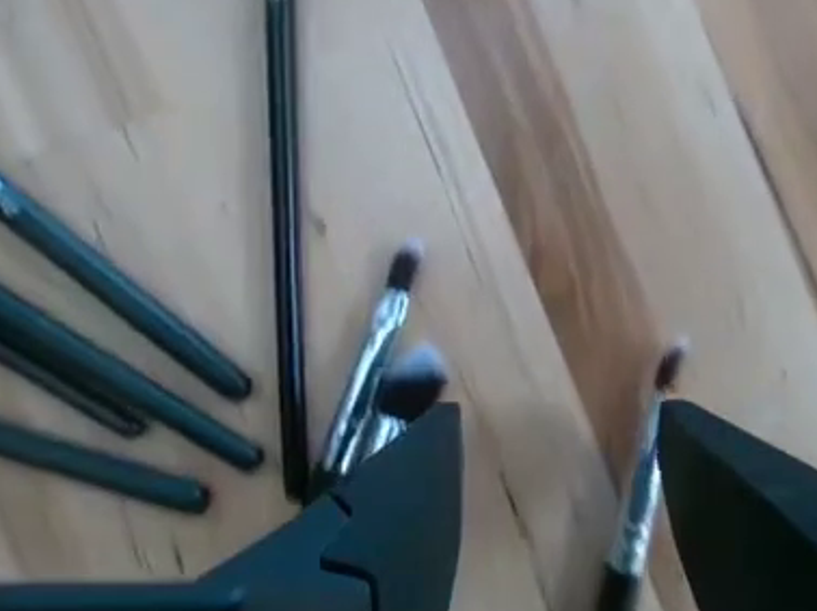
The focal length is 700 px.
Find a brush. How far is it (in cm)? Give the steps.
Pixel: (394, 303)
Endpoints: (331, 478), (410, 241)
Size in pixels = sqrt((410 - 331)^2 + (478 - 241)^2) = 250 px
Actual size: about 4.2 cm
Depth = focal length * actual size / size in pixels = 700 * 4.2 / 250 = 11.8 cm
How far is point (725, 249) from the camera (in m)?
0.12
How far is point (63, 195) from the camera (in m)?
0.12
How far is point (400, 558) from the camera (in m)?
0.07
